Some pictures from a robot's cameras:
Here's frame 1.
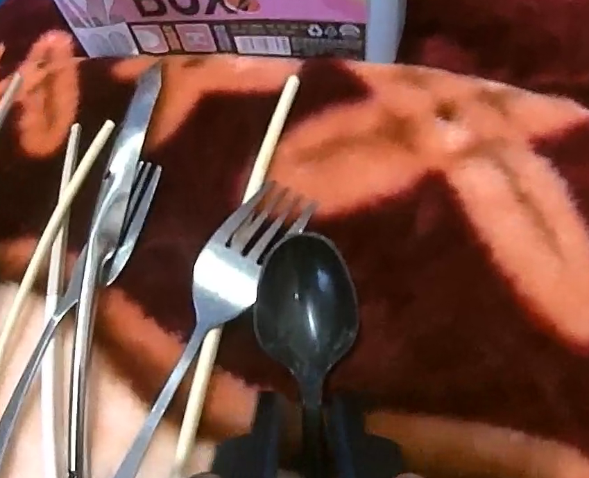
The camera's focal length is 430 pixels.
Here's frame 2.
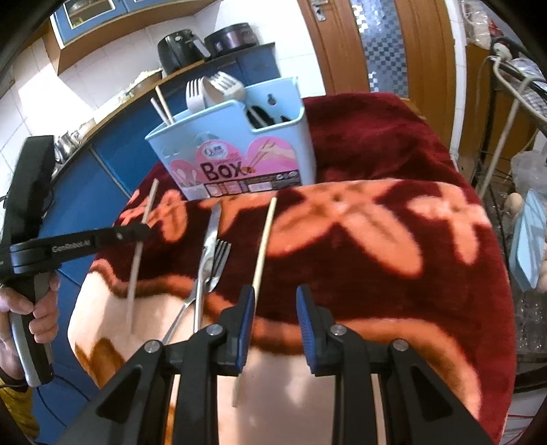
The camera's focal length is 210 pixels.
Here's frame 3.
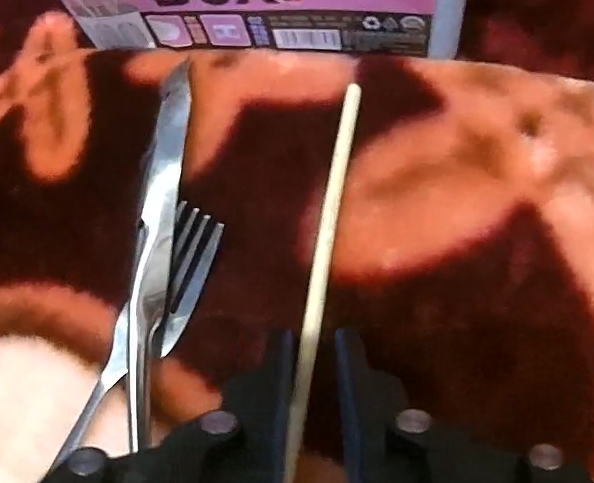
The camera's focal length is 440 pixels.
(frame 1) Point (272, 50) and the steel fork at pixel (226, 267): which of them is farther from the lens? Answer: point (272, 50)
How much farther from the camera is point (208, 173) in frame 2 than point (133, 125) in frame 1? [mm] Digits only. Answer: 60
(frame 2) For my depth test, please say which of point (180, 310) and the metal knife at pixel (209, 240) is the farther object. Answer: metal knife at pixel (209, 240)
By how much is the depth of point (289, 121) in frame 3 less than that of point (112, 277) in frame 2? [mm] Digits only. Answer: 88
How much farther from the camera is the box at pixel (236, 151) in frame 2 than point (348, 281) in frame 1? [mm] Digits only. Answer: 81
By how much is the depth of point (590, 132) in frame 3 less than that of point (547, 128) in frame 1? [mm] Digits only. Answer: 23
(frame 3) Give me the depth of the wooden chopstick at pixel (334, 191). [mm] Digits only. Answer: 134
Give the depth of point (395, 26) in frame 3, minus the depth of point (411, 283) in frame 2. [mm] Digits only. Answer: 21
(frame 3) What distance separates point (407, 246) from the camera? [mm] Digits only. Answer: 127
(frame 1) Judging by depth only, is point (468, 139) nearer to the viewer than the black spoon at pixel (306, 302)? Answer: no
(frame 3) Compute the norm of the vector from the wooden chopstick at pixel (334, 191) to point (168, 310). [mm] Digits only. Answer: 64
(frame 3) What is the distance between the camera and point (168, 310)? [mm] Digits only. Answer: 134
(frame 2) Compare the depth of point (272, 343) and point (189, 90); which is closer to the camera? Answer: point (272, 343)
